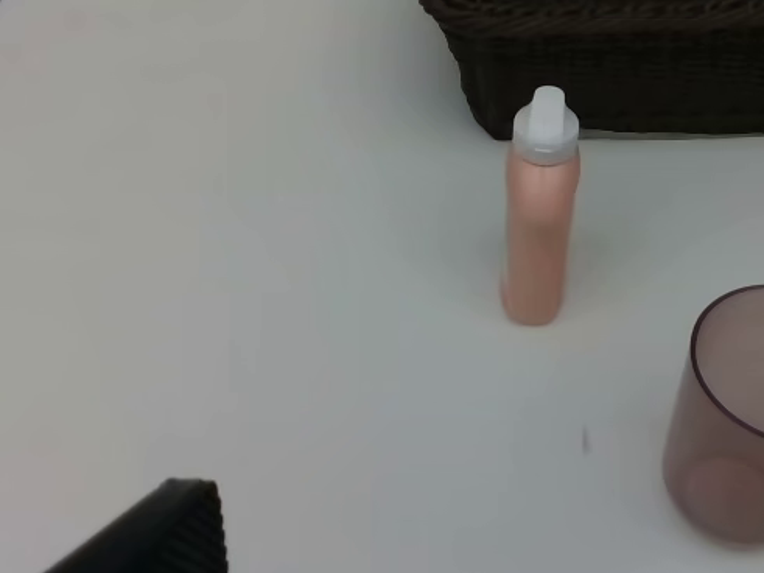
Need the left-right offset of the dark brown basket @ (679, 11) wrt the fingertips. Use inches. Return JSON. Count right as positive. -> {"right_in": 3.3}
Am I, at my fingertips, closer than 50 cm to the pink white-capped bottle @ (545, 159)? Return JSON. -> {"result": true}
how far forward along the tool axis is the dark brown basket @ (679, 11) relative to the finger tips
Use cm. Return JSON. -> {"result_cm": 38.2}
